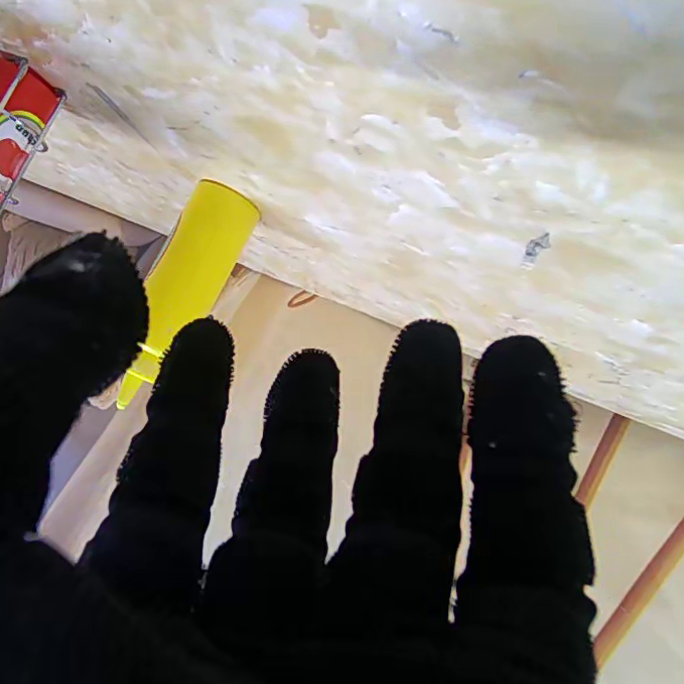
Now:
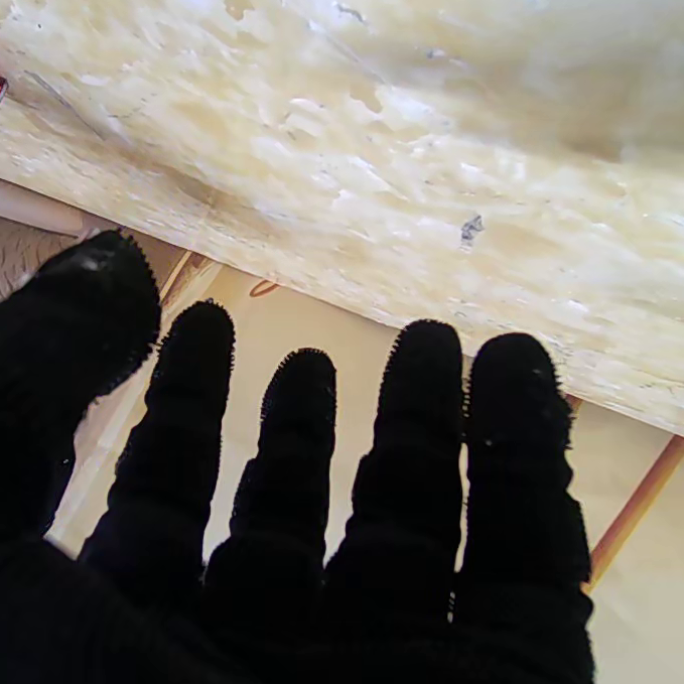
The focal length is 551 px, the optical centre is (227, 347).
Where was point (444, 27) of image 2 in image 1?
[540, 49]
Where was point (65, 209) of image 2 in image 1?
[105, 216]
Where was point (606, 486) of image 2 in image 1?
[656, 509]
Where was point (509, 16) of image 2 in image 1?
[612, 40]
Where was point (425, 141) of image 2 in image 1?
[501, 159]
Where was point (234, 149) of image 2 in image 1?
[293, 163]
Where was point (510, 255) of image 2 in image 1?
[575, 273]
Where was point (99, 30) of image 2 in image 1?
[171, 46]
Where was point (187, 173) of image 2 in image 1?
[239, 185]
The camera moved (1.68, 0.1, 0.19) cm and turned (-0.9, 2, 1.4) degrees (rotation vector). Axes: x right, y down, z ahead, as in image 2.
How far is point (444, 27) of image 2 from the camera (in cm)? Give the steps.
Match in image 1: (540, 49)
Lens distortion: small
With the camera's turn undone = (540, 49) rotated by (0.9, -2, -1.4) degrees = (510, 36)
Shift in x = 510 − 444 = 66 px
Pixels from centre = 510 − 227 = 283 px
Depth = (focal length × move right − pixels from centre × move ahead) ÷ shift = (551 × 1.68 − 283 × 0.19) ÷ 66 = (925.68 − 53.77) ÷ 66 = 871.91 ÷ 66 = 13.2 cm
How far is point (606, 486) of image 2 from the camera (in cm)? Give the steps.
Match in image 1: (656, 509)
Lens distortion: small
With the camera's turn undone = (656, 509) rotated by (0.9, -2, -1.4) degrees = (628, 486)
Shift in x = 628 − 606 = 22 px
Pixels from centre = 628 − 227 = 401 px
Depth = (focal length × move right − pixels from centre × move ahead) ÷ shift = (551 × 1.68 − 401 × 0.19) ÷ 22 = (925.68 − 76.19) ÷ 22 = 849.49 ÷ 22 = 38.6 cm
